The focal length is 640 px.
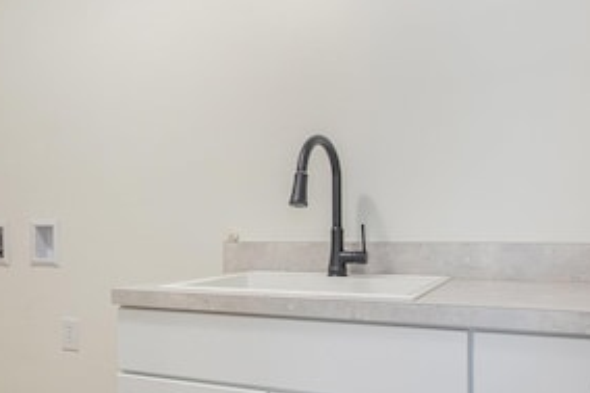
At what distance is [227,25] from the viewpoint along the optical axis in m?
2.08

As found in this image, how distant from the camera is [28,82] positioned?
2387 mm

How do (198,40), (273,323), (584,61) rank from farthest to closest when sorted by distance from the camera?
(198,40) > (584,61) > (273,323)

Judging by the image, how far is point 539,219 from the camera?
1756 millimetres

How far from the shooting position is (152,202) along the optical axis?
2.16 metres

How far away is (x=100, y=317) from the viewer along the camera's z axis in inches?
87.5

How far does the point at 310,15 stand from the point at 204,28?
0.37m

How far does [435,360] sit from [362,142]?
0.81 meters

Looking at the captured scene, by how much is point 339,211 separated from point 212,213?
18.2 inches

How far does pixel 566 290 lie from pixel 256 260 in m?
0.86

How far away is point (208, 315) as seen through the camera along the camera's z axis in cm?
143

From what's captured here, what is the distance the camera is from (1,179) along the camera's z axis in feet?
7.96

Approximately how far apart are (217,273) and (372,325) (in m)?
0.86

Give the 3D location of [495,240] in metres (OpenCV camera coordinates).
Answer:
(0.52, 0.12, 1.78)

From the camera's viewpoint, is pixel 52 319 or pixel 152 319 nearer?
pixel 152 319

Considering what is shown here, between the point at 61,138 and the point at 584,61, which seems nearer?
the point at 584,61

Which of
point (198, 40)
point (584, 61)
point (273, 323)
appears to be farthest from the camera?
point (198, 40)

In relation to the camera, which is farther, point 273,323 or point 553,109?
point 553,109

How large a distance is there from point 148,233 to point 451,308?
1218 millimetres

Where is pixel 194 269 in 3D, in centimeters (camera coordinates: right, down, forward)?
(-34, 24, 209)

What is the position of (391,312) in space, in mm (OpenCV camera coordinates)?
(183, 231, 1285)

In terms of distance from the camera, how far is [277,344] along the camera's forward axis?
1.37 meters

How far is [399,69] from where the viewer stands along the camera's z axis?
1.89 meters
